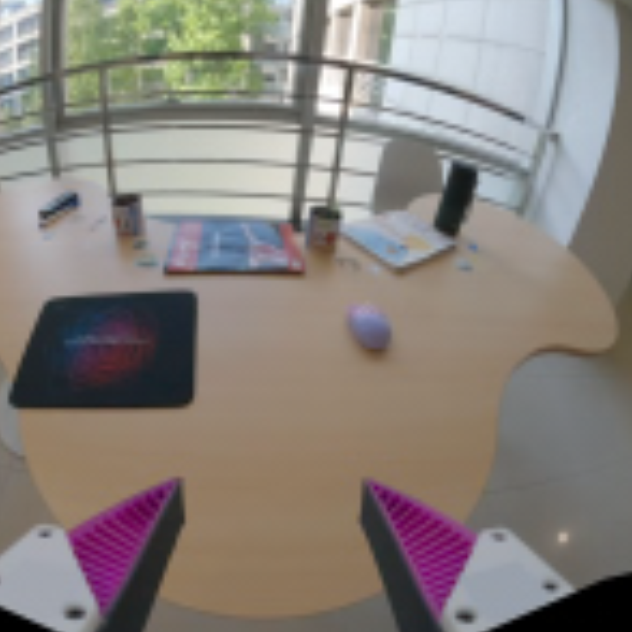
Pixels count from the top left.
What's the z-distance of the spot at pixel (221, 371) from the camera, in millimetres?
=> 526 millimetres
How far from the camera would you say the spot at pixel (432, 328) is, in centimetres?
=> 68.2 centimetres
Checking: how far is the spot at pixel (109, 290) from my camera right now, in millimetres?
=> 623 millimetres
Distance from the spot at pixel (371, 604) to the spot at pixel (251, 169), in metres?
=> 2.125 metres
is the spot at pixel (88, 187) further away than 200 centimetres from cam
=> no
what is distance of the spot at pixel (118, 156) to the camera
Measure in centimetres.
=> 182.4 centimetres
